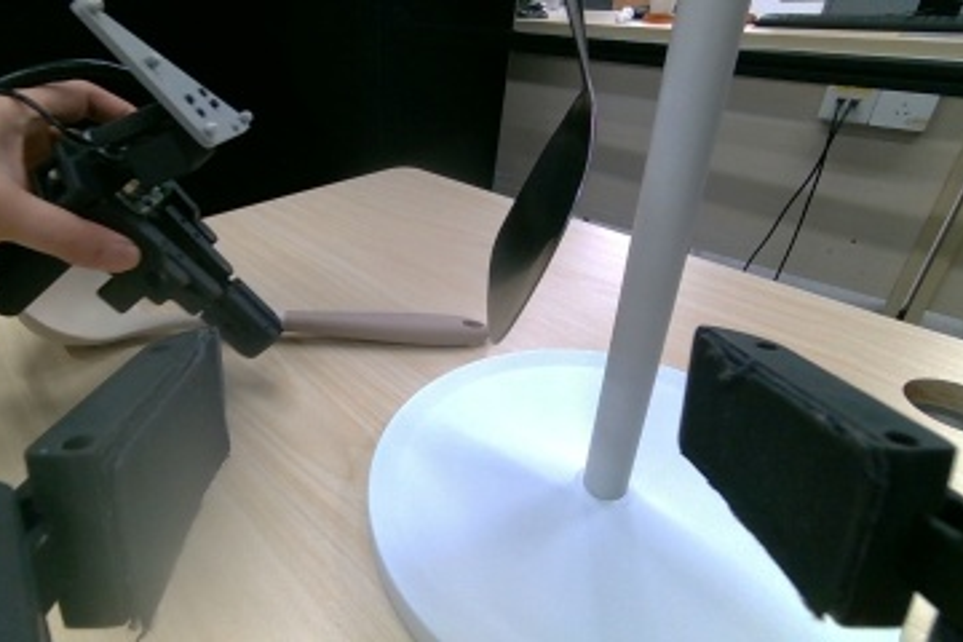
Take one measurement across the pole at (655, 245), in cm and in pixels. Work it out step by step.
Actual size ≈ 1.7 cm
Endpoints: (633, 241), (687, 253)
Apparent size = √((687 - 633)² + (253 - 241)²) = 55 px
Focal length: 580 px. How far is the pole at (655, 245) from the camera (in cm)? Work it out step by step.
Distance from the camera = focal length · actual size / apparent size = 580 · 1.7 / 55 = 17.9 cm
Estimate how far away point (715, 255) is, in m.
1.395
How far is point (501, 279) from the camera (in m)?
0.208
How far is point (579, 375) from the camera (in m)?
0.318
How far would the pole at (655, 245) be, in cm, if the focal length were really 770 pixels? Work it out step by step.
Distance from the camera = focal length · actual size / apparent size = 770 · 1.7 / 55 = 23.8 cm
